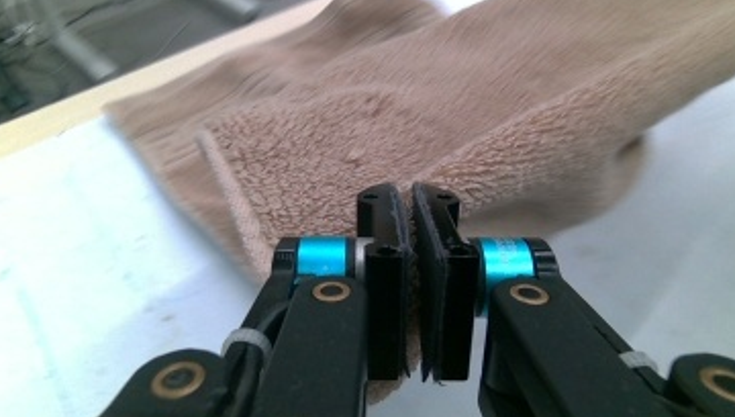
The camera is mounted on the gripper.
Need the farther of point 86,64 and point 160,252 from the camera. point 86,64
quick q: point 96,76 under 2 m from the cam? Yes
Which is nearer in depth, point 505,317 or point 199,232? point 505,317
Give an estimate of the distance between point 505,317 and point 96,76. In metres, please. Number only. 1.612
Where along the depth axis is point 113,311, counting from the camera? In metres, please. Number only. 0.256
Checking: how far is point 35,354 from my camera right now? In metres, please. Number only. 0.240
need distance point 199,232 to point 160,252
In metres, please. Number only. 0.027
